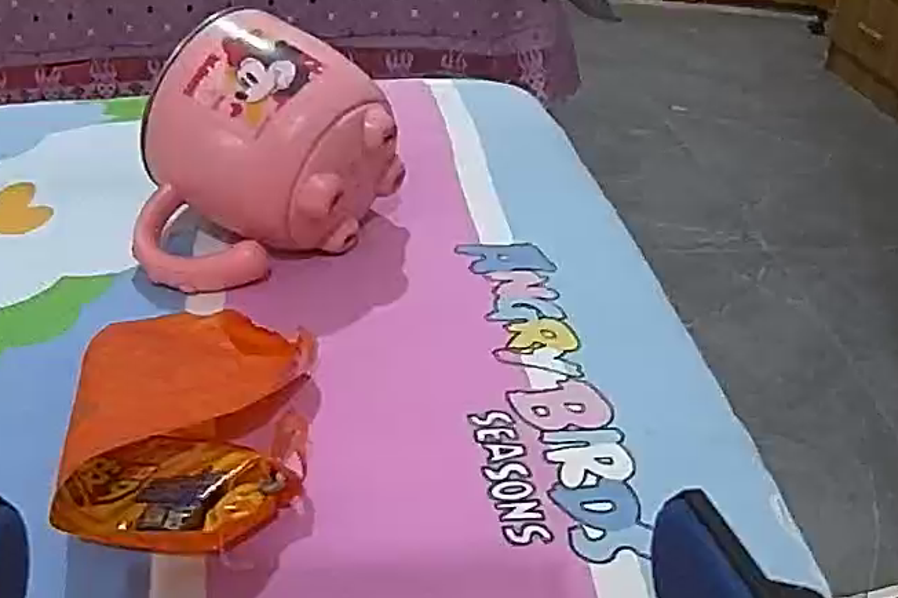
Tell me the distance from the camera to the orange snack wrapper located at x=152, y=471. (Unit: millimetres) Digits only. 198
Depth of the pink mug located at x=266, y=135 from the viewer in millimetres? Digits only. 273
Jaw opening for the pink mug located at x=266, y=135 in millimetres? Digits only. 92
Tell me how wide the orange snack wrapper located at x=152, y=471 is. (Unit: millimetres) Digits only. 61
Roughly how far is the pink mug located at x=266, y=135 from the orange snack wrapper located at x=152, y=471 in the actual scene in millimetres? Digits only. 121
